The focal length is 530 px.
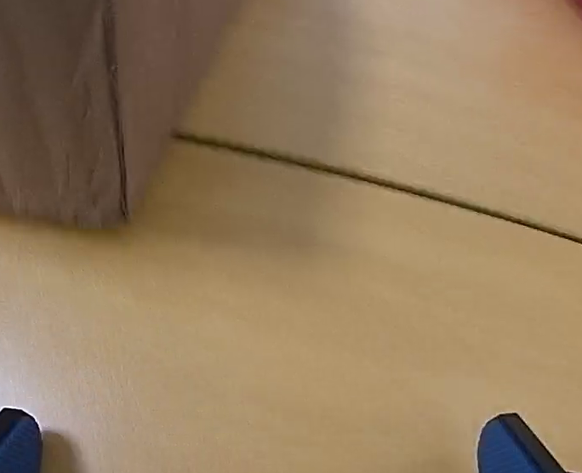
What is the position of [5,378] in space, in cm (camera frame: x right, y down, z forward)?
(-6.8, 3.4, 10.9)

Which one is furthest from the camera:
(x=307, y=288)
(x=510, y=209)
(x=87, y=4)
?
(x=510, y=209)

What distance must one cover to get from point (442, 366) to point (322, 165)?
7.0 cm

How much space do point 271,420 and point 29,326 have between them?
6.4cm

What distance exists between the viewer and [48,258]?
0.13 metres

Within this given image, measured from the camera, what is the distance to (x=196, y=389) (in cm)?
11.6

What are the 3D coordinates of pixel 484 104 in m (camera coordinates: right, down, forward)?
(0.075, -0.052, 0.190)

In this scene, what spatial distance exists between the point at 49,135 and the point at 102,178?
1.6 cm

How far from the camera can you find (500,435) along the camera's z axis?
97 mm

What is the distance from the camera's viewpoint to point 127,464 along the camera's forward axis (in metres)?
0.10

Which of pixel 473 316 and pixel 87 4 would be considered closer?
pixel 87 4

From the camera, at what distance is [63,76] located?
90 mm

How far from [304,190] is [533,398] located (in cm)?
8.7

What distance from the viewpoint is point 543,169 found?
0.17 m

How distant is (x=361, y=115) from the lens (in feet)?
0.57

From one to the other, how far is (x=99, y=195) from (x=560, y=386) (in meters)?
0.13

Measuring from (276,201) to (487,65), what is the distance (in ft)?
0.41

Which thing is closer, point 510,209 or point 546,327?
point 546,327

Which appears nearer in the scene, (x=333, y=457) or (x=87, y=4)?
(x=87, y=4)

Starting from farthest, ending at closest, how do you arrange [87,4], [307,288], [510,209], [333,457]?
[510,209]
[307,288]
[333,457]
[87,4]

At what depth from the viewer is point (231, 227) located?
0.14 metres

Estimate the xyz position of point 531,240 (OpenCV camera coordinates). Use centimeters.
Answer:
(7.7, 0.1, 15.5)

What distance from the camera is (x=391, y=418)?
0.12 m
